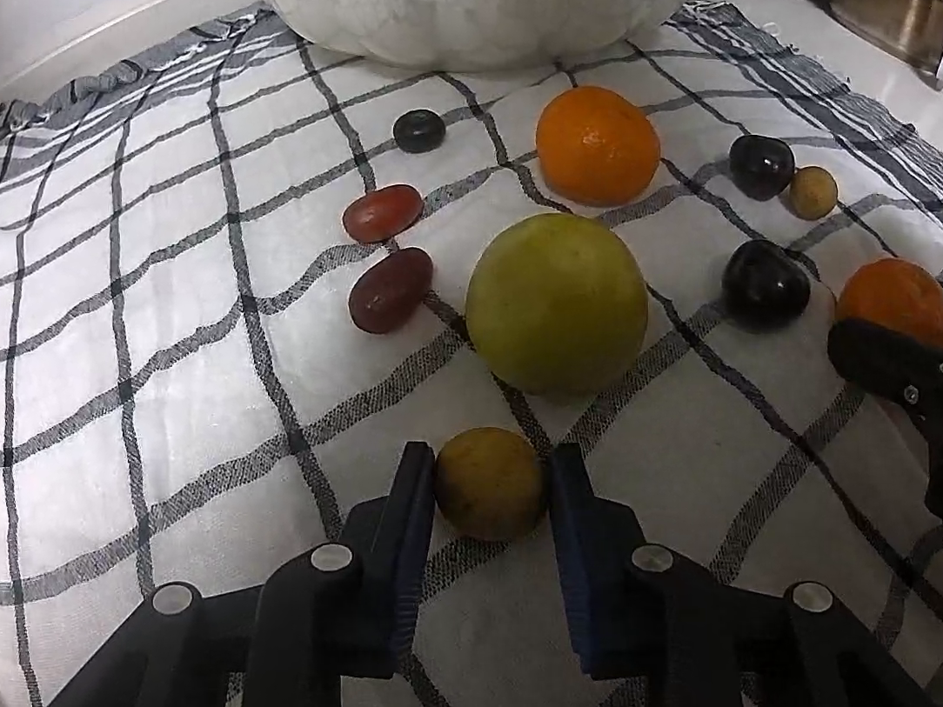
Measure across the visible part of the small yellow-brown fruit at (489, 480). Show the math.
Physical size: about 2.6 cm
Opposite edges: (488, 426), (492, 542)
Apparent size = sqrt((492 - 488)^2 + (542 - 426)^2) = 116 px
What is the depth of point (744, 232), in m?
0.188
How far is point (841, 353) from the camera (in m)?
0.134
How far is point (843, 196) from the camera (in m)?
0.205
